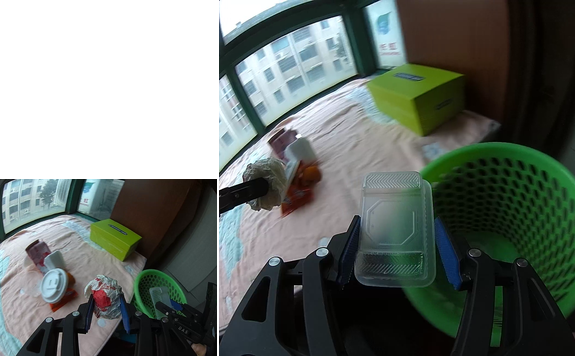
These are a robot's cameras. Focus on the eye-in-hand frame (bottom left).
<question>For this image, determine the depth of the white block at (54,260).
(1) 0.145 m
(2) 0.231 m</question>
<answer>(2) 0.231 m</answer>
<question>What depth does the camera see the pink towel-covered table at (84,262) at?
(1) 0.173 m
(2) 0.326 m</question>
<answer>(2) 0.326 m</answer>
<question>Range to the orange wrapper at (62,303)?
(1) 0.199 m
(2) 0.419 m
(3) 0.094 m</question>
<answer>(1) 0.199 m</answer>
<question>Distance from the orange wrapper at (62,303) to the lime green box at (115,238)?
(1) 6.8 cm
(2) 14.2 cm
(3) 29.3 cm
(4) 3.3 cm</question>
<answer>(3) 29.3 cm</answer>
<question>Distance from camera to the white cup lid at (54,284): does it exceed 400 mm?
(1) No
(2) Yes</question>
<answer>(1) No</answer>
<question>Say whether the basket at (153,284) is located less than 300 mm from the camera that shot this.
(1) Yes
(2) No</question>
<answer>(2) No</answer>
